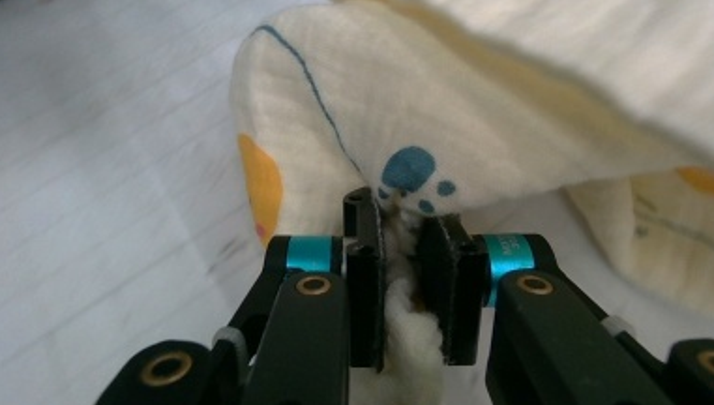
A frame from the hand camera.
**Question:** Let me know the depth of the spot at (62, 329).
[1] 12.8 centimetres [2] 22.8 centimetres [3] 7.2 centimetres [4] 40.6 centimetres
**Answer:** 1

**Question:** I want to know how far the spot at (366, 239) is from the camera.
[1] 17.0 centimetres [2] 8.4 centimetres [3] 34.4 centimetres
**Answer:** 2

**Question:** Camera-to-spot at (430, 246) range?
[1] 4.3 centimetres [2] 9.2 centimetres [3] 0.9 centimetres [4] 2.0 centimetres
**Answer:** 2

**Question:** Is the spot at (10, 57) or the spot at (15, 276) the nearer one?
[1] the spot at (10, 57) [2] the spot at (15, 276)
**Answer:** 2

**Question:** Which one is less deep in the scene, the spot at (476, 310) or the spot at (225, 263)?
[1] the spot at (225, 263) [2] the spot at (476, 310)
**Answer:** 2

**Question:** Checking: how far is the spot at (62, 329) from the spot at (15, 276)?
[1] 10.4 centimetres [2] 4.6 centimetres [3] 3.1 centimetres [4] 6.9 centimetres
**Answer:** 3

